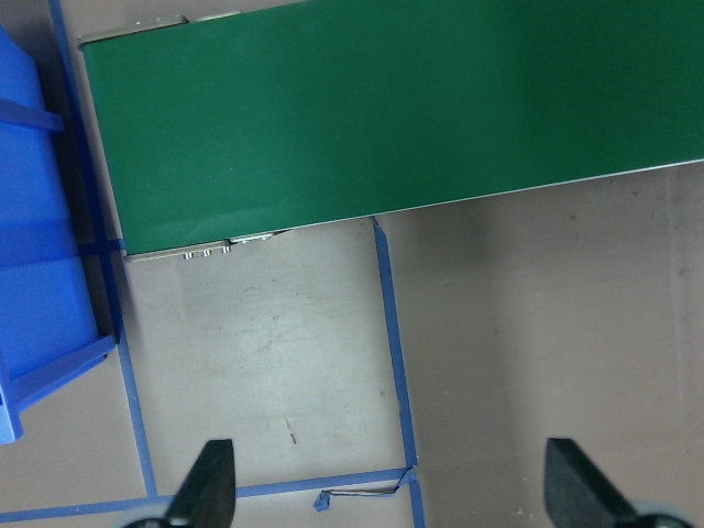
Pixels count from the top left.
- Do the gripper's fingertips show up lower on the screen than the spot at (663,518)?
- No.
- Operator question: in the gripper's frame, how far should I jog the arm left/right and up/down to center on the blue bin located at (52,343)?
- 9.5 inches to the left / 1.0 inches down.
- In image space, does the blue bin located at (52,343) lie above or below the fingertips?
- Above.
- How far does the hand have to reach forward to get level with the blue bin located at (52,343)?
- 8.7 inches.
